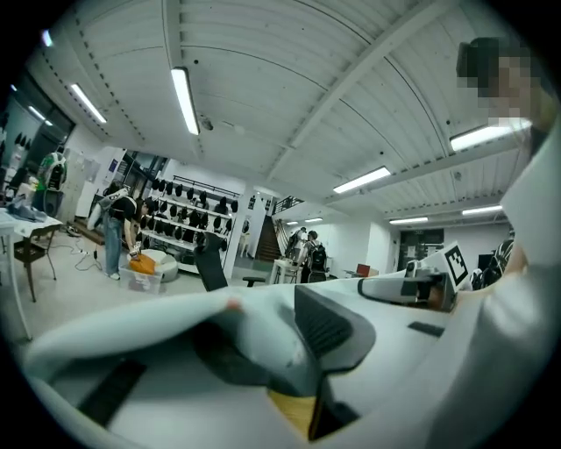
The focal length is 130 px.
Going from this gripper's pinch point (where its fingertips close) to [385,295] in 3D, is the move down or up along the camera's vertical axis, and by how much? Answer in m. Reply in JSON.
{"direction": "down", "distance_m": 0.033}

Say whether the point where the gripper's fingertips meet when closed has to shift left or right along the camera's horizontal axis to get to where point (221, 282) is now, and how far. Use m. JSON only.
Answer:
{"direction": "left", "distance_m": 0.548}

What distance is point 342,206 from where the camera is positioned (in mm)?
4371

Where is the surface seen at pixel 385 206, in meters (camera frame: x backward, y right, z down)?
(-3.473, 3.220, -0.509)

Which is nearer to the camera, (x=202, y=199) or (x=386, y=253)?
(x=202, y=199)

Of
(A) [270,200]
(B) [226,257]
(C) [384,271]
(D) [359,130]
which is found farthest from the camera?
(A) [270,200]

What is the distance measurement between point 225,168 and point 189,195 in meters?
1.288

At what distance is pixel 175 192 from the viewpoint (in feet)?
7.365

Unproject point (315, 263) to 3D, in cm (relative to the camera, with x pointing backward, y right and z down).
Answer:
(-187.0, 49.7, 60.0)

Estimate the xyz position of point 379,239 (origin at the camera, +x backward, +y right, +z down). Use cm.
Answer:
(-384.4, 328.7, 57.1)

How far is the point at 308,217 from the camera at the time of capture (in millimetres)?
5244

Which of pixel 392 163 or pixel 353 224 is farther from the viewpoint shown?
pixel 353 224

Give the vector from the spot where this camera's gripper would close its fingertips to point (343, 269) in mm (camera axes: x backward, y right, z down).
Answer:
(-4112, 2144, 1579)

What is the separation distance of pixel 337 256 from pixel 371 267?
122.5cm

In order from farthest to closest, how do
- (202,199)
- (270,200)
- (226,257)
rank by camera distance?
(270,200), (226,257), (202,199)

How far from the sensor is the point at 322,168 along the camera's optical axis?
271.1cm

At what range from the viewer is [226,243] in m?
2.584

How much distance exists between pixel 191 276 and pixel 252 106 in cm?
327.7

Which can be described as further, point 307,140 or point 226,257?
point 226,257

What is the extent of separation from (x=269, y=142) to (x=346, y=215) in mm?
3564

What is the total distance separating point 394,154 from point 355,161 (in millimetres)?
709

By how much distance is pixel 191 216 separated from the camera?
7.784 ft

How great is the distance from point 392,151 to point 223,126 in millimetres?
2954

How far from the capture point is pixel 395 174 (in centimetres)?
207.7

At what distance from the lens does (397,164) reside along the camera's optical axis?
1.831m

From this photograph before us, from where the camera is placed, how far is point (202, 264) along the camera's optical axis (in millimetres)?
858

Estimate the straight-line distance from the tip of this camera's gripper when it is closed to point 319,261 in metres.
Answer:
1.931
